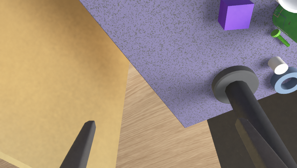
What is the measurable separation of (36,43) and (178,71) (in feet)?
1.250

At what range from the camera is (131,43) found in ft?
1.202

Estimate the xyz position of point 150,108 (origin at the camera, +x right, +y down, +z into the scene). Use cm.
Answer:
(1.3, 20.8, 171.2)

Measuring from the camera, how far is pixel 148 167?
2.325 meters

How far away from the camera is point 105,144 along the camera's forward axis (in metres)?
0.587

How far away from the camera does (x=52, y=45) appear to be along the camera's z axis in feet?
1.883

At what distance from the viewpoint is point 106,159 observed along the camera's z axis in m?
0.563

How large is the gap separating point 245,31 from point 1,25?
0.517 m

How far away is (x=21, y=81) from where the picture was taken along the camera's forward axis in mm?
437

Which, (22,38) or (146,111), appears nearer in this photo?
(22,38)

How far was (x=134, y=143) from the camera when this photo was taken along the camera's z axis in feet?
6.666

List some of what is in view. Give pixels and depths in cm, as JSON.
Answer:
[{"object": "bolt", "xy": [277, 35], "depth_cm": 34.2}, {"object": "block", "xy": [235, 14], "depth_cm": 29.6}, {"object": "cylinder", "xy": [277, 65], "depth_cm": 36.6}]

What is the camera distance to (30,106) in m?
0.429

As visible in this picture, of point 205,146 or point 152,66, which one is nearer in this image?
point 152,66

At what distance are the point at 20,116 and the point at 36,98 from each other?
0.059 meters

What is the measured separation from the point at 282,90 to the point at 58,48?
58.1 cm

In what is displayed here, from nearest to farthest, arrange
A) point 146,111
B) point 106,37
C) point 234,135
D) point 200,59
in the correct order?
point 200,59 → point 234,135 → point 106,37 → point 146,111

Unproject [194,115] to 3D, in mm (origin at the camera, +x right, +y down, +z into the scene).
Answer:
(112, 75, 487)
